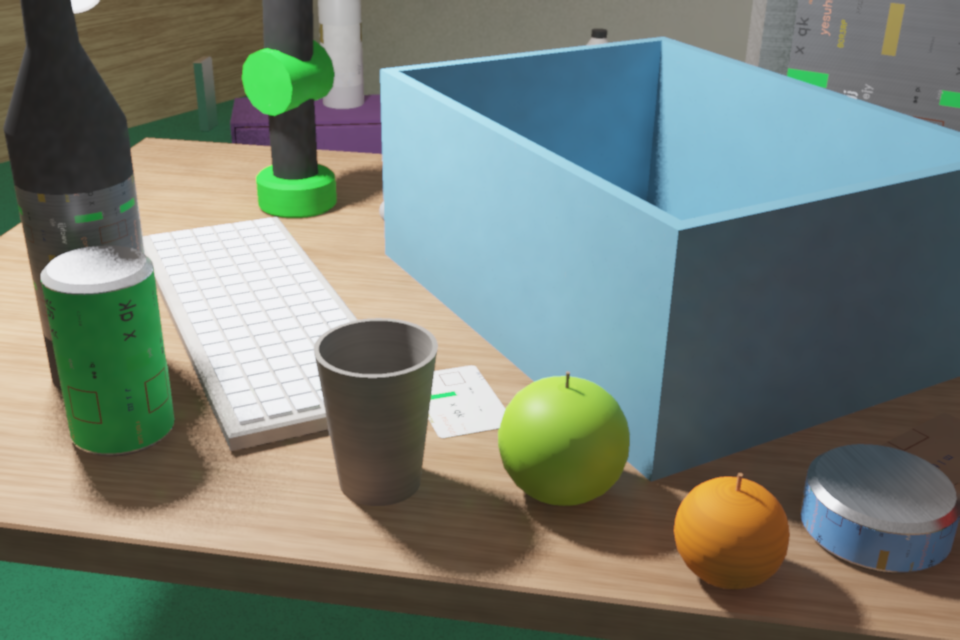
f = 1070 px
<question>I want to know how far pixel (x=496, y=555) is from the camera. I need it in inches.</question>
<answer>23.8 in</answer>
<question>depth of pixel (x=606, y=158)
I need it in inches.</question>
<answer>41.2 in</answer>
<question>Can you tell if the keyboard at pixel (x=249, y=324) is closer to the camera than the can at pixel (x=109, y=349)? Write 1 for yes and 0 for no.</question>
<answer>0</answer>
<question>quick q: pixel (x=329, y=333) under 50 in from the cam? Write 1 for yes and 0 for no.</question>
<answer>1</answer>
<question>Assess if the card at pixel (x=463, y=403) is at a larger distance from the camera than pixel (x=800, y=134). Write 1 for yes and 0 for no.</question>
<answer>0</answer>
